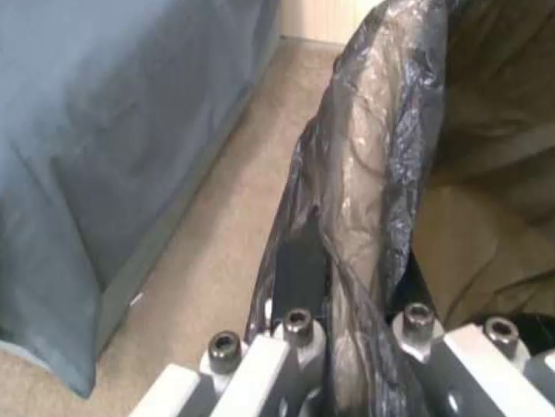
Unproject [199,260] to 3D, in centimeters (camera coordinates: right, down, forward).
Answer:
(-13.5, 6.9, 67.5)

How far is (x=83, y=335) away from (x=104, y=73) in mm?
222

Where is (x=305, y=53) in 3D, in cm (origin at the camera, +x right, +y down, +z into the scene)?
(7.3, -30.0, 99.9)

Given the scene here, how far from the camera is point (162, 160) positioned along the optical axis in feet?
1.822

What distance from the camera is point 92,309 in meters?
0.441

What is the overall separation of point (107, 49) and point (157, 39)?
0.070 m

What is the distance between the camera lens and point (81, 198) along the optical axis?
1.418 feet

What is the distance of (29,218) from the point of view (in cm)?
38.3

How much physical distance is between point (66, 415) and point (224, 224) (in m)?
0.323

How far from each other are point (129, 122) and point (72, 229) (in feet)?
0.403

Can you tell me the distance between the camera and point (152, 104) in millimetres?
520

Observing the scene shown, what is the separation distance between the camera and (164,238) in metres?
0.672

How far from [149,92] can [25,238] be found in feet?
0.665

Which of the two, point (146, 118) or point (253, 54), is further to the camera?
point (253, 54)

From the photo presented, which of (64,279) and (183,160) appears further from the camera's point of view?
(183,160)

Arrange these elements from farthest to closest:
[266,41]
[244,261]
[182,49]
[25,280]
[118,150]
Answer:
[266,41] > [244,261] > [182,49] > [118,150] > [25,280]

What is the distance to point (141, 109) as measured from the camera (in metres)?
0.504

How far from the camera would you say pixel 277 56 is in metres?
1.003

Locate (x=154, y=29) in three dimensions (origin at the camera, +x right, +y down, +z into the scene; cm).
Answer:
(-16.0, -17.5, 51.4)

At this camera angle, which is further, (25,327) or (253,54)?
(253,54)

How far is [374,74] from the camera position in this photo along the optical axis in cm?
13.8

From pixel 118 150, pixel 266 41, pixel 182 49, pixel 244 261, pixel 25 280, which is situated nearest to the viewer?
pixel 25 280

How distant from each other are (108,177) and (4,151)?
0.352 feet
